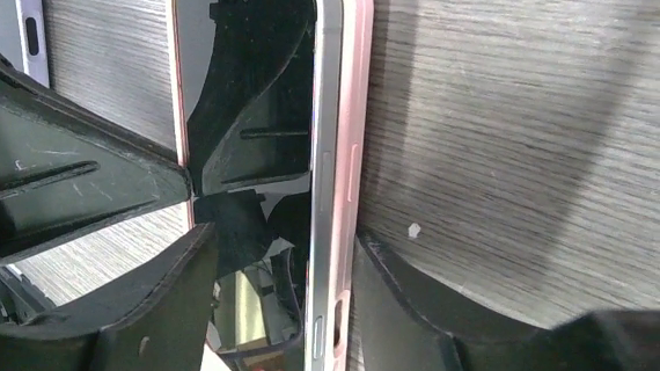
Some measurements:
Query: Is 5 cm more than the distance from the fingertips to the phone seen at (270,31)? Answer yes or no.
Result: No
